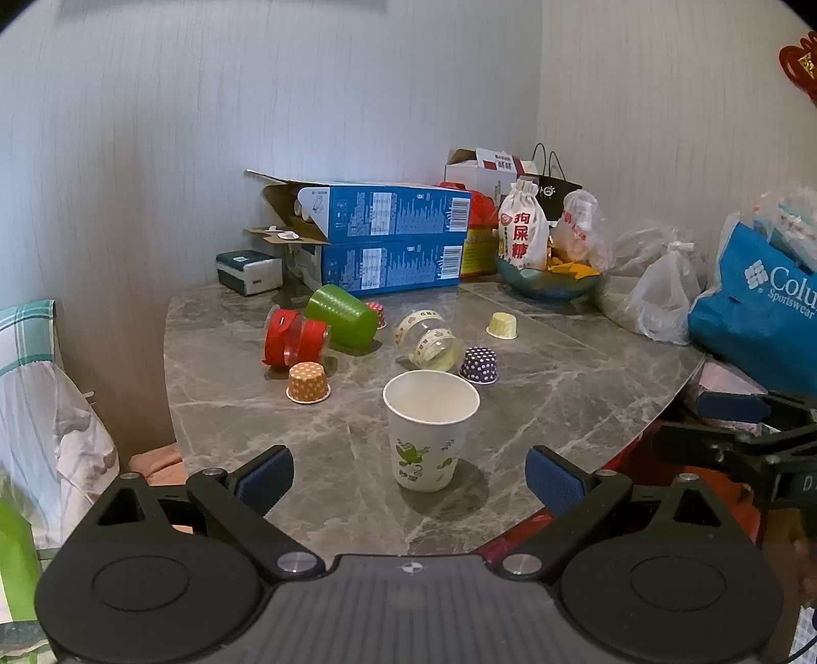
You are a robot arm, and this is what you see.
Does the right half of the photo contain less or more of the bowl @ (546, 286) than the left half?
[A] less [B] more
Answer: [B]
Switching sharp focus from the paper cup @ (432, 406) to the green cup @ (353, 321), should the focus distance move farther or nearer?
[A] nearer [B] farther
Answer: [B]
